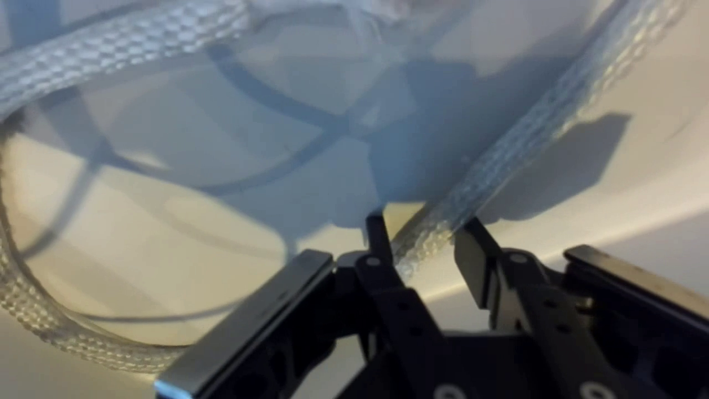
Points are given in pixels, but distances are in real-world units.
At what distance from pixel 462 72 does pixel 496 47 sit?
1.2 cm

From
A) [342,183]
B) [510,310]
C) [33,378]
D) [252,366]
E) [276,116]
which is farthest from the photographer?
[33,378]

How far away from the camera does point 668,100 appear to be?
13.6 cm

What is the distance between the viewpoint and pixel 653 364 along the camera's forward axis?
10.4 centimetres

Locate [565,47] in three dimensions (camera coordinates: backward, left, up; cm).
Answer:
(-12.3, -6.4, 4.6)

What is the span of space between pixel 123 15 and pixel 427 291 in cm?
17.1

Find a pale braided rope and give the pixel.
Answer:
[525,141]

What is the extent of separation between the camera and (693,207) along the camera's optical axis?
172 mm

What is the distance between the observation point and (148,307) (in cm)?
21.4

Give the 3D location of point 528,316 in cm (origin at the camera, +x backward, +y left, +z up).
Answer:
(-9.4, -4.0, -2.7)

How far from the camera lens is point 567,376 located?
2.92 inches

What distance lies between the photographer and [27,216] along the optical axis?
0.548ft

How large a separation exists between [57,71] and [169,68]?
0.031m

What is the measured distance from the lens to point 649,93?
135 millimetres

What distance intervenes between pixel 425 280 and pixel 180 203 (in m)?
0.119

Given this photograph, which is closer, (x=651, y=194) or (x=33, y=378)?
(x=651, y=194)

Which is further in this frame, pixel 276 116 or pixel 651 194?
pixel 651 194

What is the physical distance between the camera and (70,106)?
0.134m
